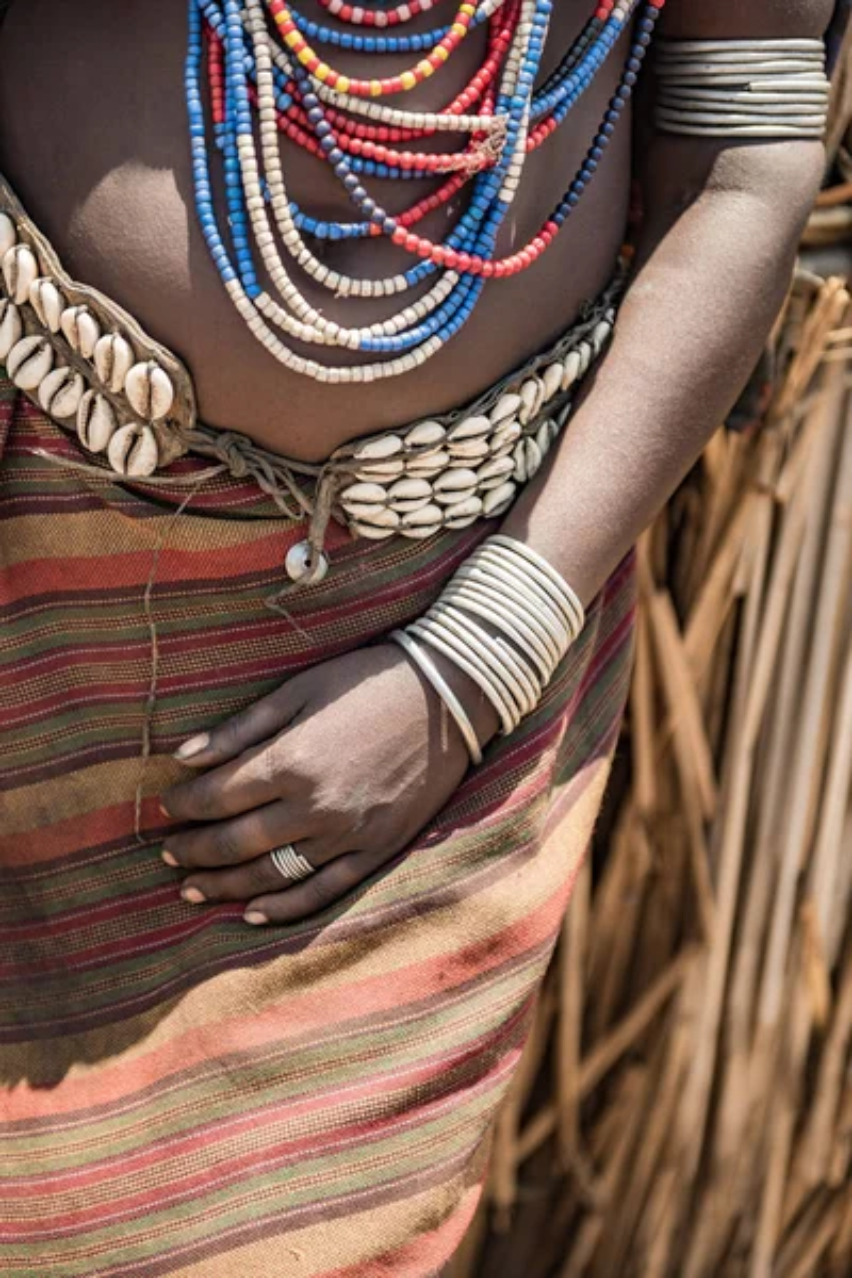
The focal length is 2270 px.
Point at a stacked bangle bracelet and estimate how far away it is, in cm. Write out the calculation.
Position in the image: (505, 637)
Opposite edges: (459, 727), (533, 550)
Apparent size = sqrt((533 - 459)^2 + (727 - 550)^2) = 192 px
Physical size: about 9.7 cm
Depth = focal length * physical size / apparent size = 2270 * 9.7 / 192 = 114.7 cm
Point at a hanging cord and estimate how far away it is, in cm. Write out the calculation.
Position in the image: (156, 657)
Opposite edges: (139, 840), (199, 478)
Apparent size = sqrt((199 - 139)^2 + (840 - 478)^2) = 367 px
Physical size: about 19.0 cm
Depth = focal length * physical size / apparent size = 2270 * 19.0 / 367 = 117.5 cm
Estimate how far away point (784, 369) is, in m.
1.44
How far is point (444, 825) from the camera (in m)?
1.17
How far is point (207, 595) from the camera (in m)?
1.15
